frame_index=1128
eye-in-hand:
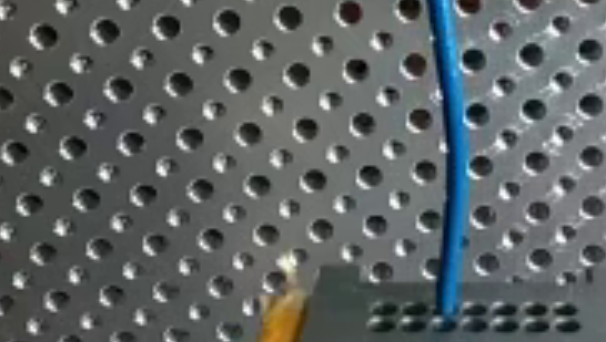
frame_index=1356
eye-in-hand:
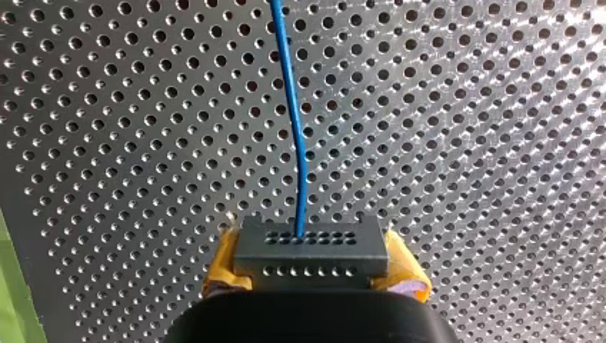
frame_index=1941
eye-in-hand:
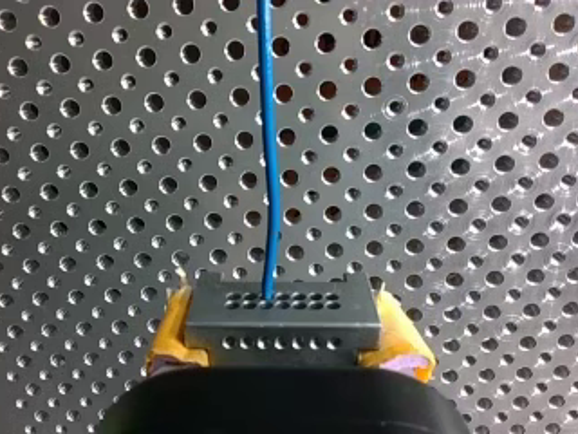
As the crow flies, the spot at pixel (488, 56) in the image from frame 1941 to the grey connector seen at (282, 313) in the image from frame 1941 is 18.1 centimeters.
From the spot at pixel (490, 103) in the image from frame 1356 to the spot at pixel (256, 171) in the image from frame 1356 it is 19.5 centimeters.
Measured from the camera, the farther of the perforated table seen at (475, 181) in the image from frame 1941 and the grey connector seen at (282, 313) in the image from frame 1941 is the perforated table.
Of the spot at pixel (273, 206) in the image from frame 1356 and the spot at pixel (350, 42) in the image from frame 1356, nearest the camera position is the spot at pixel (350, 42) in the image from frame 1356.
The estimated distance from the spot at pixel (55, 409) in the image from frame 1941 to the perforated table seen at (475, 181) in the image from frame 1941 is 27.2 centimeters.
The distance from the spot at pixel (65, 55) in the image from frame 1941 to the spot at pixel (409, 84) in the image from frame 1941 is 15.5 centimeters.
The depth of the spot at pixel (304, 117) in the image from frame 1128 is 35.7 centimeters.
